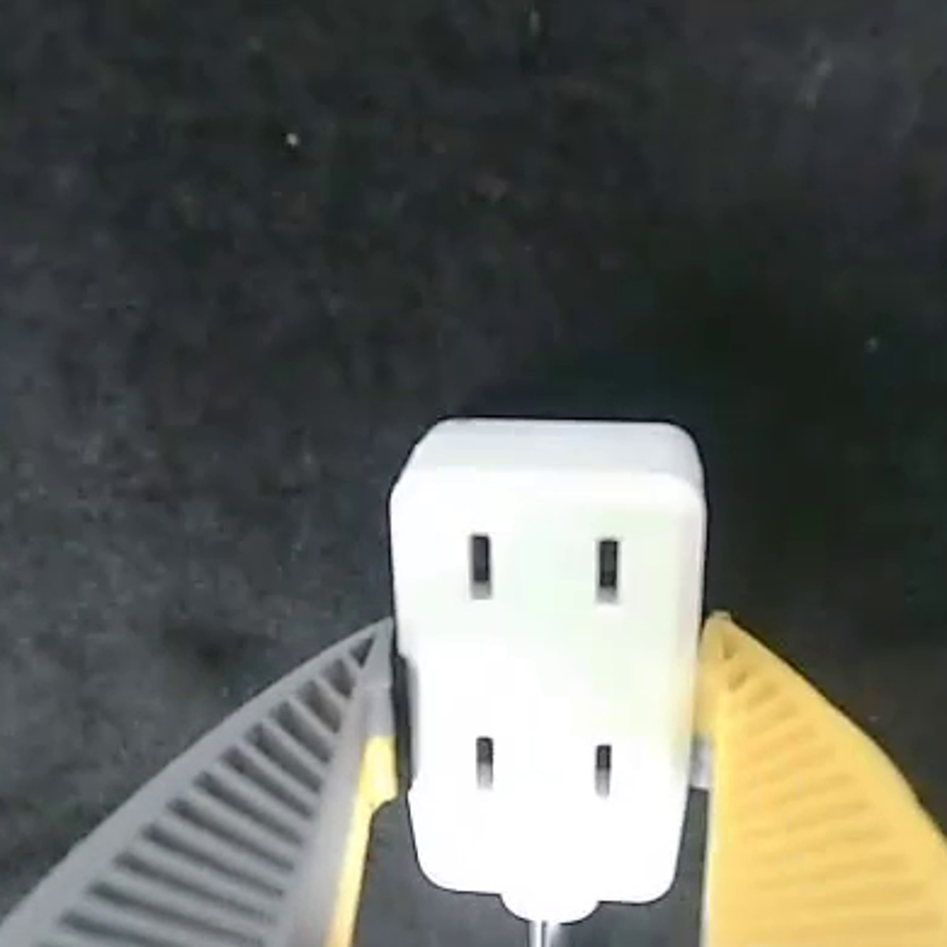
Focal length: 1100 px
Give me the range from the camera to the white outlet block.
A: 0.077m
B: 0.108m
B
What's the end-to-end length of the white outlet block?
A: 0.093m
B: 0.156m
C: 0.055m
C
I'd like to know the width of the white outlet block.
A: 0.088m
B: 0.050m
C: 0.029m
C
